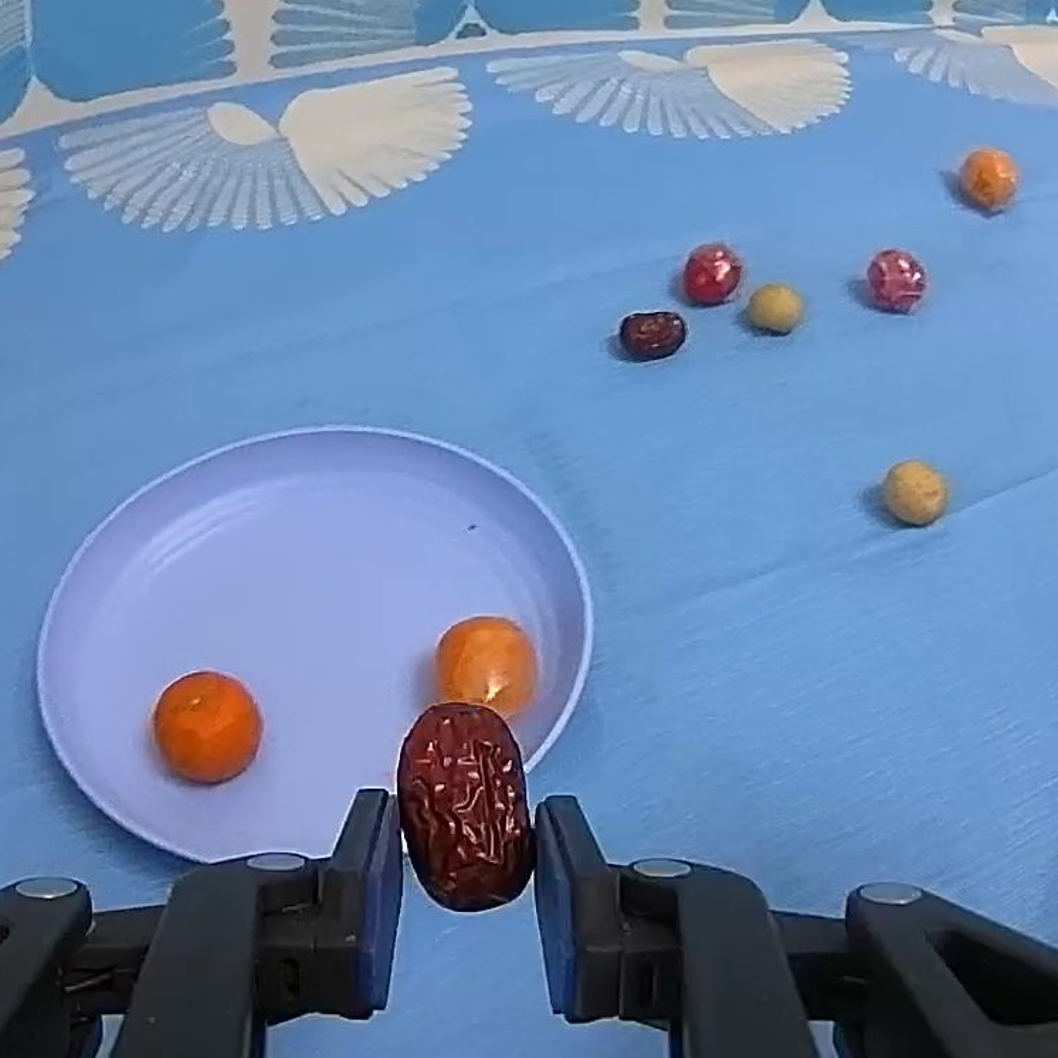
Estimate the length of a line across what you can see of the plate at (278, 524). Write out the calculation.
Real size ≈ 20.1 cm
Edges: (50, 744), (561, 526)
Apparent size = √((561 - 50)² + (744 - 526)²) = 556 px
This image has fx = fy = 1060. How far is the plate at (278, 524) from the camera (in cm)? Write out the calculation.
Depth = focal length · real size / apparent size = 1060 · 20.1 / 556 = 38.3 cm
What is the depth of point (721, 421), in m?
0.465
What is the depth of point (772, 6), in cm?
74.2
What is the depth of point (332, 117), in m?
0.659
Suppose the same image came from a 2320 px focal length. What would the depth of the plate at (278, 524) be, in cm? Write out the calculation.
Depth = focal length · real size / apparent size = 2320 · 20.1 / 556 = 83.9 cm
